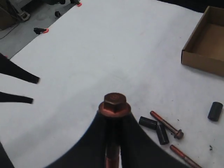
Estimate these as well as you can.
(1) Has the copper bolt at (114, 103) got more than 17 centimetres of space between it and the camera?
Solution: no
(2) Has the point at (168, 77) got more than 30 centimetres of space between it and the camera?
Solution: yes
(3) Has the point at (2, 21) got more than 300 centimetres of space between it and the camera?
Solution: no
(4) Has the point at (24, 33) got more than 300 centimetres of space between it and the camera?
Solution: no
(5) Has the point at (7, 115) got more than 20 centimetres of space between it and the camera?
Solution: yes
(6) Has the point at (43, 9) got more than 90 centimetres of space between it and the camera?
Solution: yes
